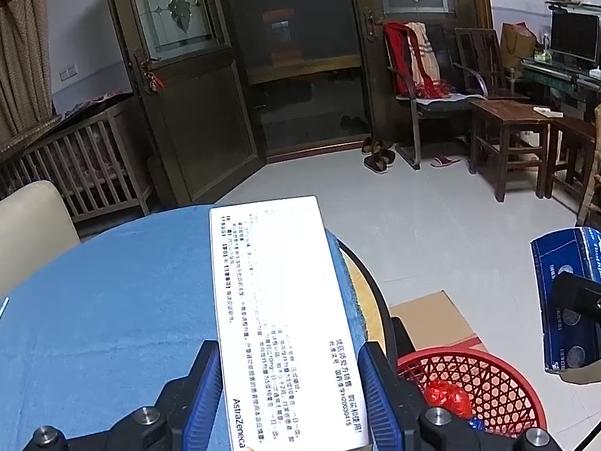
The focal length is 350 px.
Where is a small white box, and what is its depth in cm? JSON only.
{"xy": [295, 410], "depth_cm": 9.8}
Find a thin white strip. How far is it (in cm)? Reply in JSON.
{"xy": [5, 297], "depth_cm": 65.4}
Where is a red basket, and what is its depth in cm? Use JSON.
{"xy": [454, 364], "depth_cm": 39.4}
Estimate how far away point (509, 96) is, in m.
1.826
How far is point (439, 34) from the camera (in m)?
1.917
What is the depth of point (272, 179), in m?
2.348
